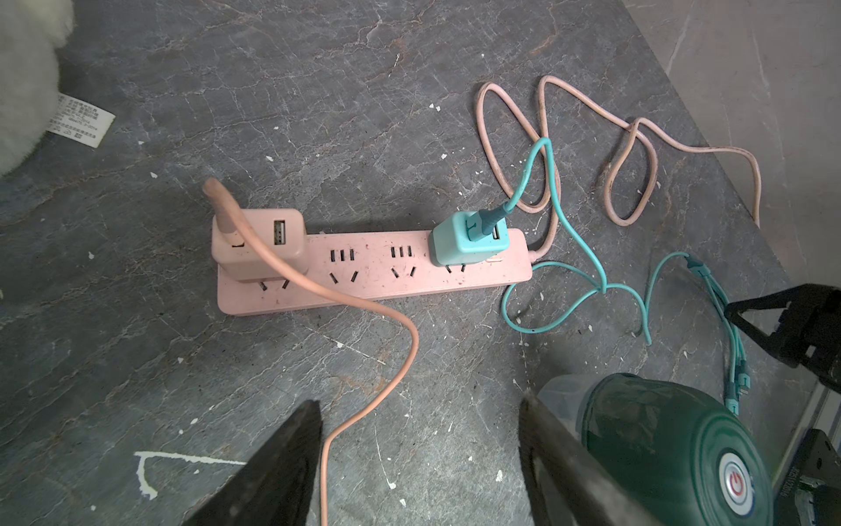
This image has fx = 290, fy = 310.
what correction lines the end effector up with the teal plug cube at [454, 249]? horizontal and vertical
right 2.2 centimeters, then up 0.5 centimeters
Work out how far the teal plug cube at [454, 249] is from the camera's viewpoint.
about 18.7 centimeters
The gripper needs to line up with the pink power strip; what side-to-side move does that take?
left 3.1 centimeters
By how much should the gripper move forward to bring its tips level with the pink power strip?
about 11.6 centimeters
